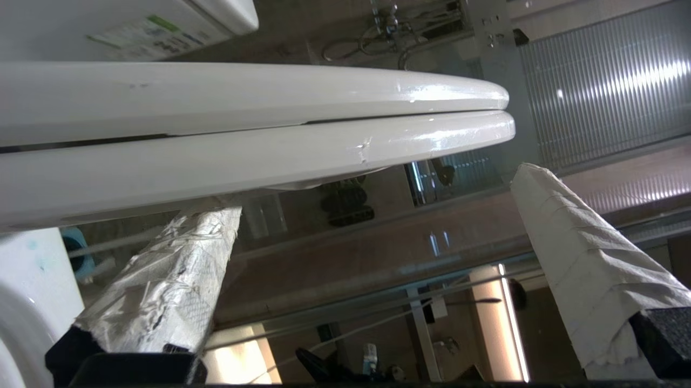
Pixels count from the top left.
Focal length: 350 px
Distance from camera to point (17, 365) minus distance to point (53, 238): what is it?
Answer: -6.9 centimetres.
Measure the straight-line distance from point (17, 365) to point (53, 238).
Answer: 14.1 centimetres.
